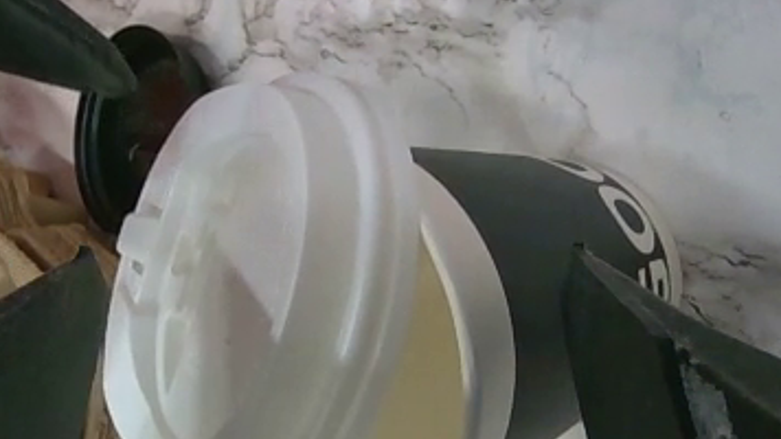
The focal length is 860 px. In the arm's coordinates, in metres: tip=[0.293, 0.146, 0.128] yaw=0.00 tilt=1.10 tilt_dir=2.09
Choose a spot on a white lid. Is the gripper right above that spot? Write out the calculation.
White lid: pixel (268, 240)
Where the gripper would land: (330, 280)
Gap right in the image ≈ -0.006 m
Gap up in the image ≈ 0.007 m
Image right, in the arm's axes = (cos(yaw), sin(yaw)) = (cos(0.00), sin(0.00)) = (1.000, 0.000)
Image up, in the arm's axes = (-sin(yaw), cos(yaw)) = (0.000, 1.000)
Move = gap right × image right + gap up × image up = -0.006 × (1.000, 0.000) + 0.007 × (0.000, 1.000) = (-0.006, 0.007) m
Goal = tip + move = (0.293, 0.146) + (-0.006, 0.007) = (0.287, 0.153) m
Distance to move = √((-0.006)² + 0.007²) = 0.009 m
Lined up (within 0.02 m)? 0.009 < 0.02, so yes
